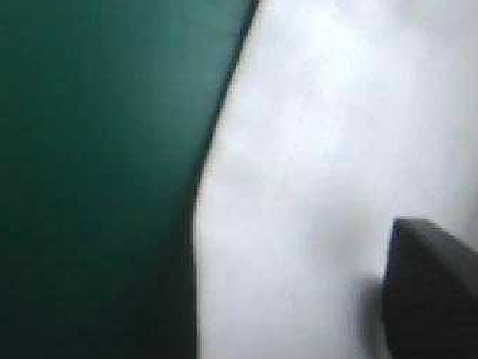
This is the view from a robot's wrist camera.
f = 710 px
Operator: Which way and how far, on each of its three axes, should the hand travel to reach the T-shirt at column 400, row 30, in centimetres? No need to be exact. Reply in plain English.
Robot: 4 cm right, 4 cm up and 2 cm forward to get there.
